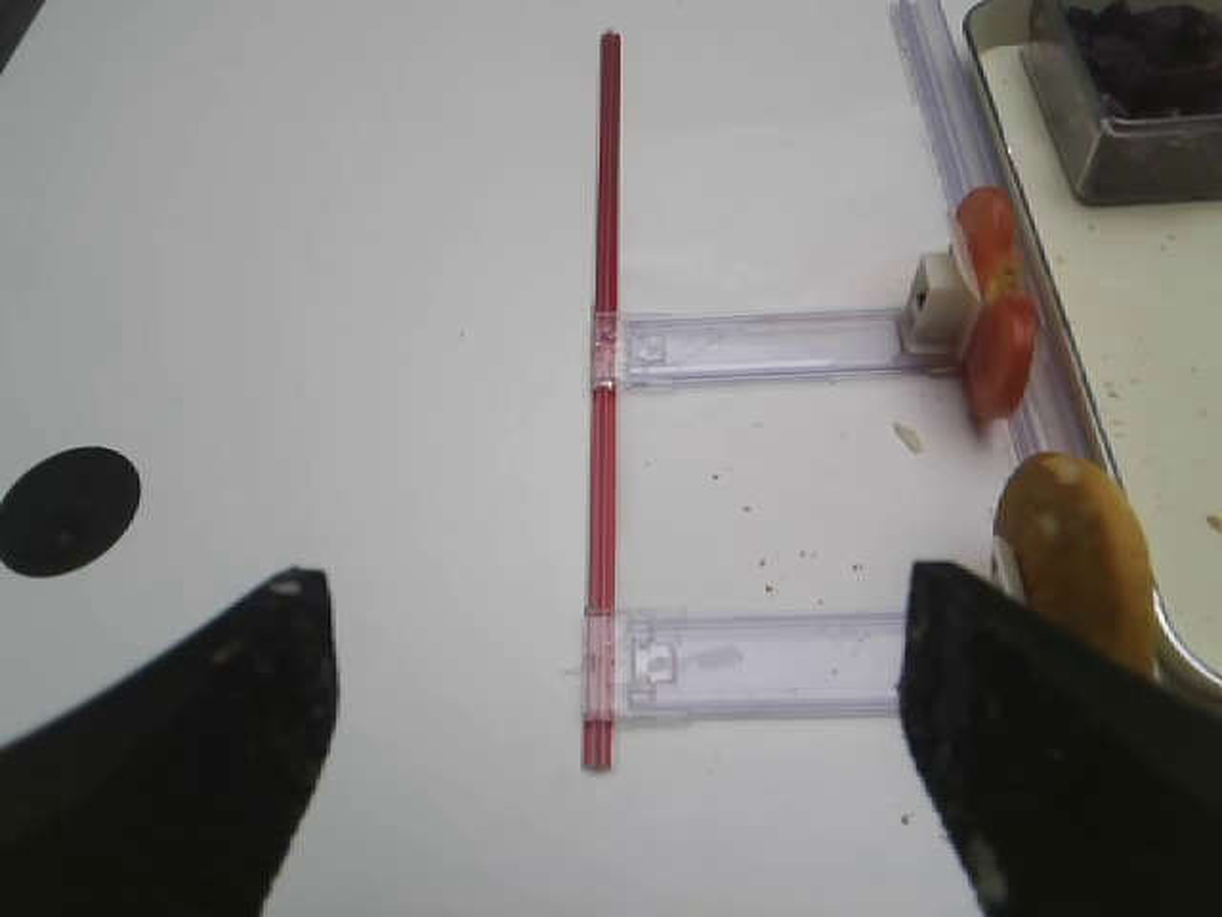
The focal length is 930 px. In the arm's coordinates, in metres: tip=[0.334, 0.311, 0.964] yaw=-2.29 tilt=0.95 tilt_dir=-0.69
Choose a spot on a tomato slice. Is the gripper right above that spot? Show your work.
Tomato slice: pixel (999, 354)
Going straight down, the gripper lands at: (643, 867)
Offset right in the picture ≈ 0.131 m
Offset up in the picture ≈ 0.157 m
Picture right, in the arm's axes = (cos(yaw), sin(yaw)) = (cos(-2.29), sin(-2.29)) = (-0.659, -0.752)
Picture up, in the arm's axes = (-sin(yaw), cos(yaw)) = (0.752, -0.659)
Move = offset right * picture right + offset up * picture up = 0.131 * (-0.659, -0.752) + 0.157 * (0.752, -0.659) = (0.032, -0.202) m
New position = tip + move = (0.334, 0.311) + (0.032, -0.202) = (0.366, 0.109) m
Length of the move = sqrt(0.032^2 + (-0.202)^2) = 0.205 m
Lined up (within 0.02 m)? 0.205 >= 0.02, so no
